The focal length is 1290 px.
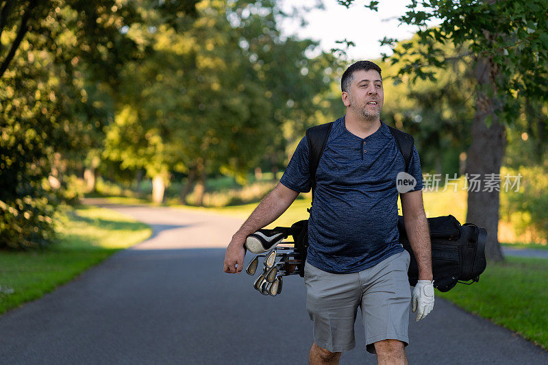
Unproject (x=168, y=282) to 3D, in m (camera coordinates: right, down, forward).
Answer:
(-1.68, 1.60, 20.61)

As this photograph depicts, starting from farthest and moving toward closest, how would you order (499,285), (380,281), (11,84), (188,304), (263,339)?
(11,84) → (499,285) → (188,304) → (263,339) → (380,281)

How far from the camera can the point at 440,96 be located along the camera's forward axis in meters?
31.0

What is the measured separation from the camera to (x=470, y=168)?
88.3ft

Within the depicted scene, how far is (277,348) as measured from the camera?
11531 mm

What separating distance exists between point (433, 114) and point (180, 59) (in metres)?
42.4

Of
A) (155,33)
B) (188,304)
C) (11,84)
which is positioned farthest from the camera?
(155,33)

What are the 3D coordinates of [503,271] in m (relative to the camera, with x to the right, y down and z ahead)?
(4.19, 1.62, 23.53)

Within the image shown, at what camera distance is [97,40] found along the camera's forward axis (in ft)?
73.8

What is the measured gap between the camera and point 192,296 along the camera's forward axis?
17.7m

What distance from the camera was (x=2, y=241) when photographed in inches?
1158

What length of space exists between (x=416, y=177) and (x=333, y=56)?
29.1 ft

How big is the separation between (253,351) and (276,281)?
445cm

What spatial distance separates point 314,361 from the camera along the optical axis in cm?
717

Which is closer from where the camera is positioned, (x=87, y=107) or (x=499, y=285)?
(x=499, y=285)

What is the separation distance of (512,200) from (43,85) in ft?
74.2

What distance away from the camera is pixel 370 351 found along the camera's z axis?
265 inches

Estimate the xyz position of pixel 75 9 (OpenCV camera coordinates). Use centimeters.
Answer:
(-331, -288, 2152)

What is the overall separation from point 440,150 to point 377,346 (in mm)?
27293

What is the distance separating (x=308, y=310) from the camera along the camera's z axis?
7012 millimetres

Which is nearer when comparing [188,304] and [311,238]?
[311,238]

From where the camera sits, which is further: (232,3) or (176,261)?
(232,3)

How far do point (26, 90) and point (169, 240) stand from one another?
51.7ft
